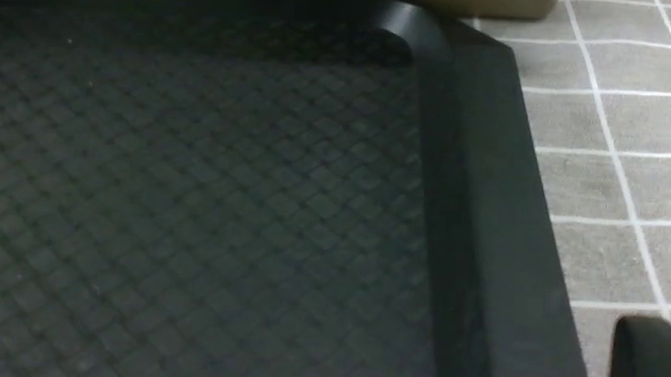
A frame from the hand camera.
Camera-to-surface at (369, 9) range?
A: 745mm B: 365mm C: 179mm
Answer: B: 365mm
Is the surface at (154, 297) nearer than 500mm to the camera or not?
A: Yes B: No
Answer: A: Yes
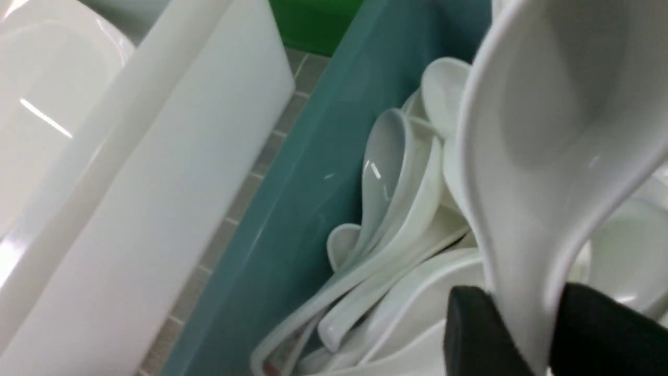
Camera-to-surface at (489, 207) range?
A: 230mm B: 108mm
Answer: B: 108mm
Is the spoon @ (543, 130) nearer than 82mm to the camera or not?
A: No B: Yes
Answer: A: No
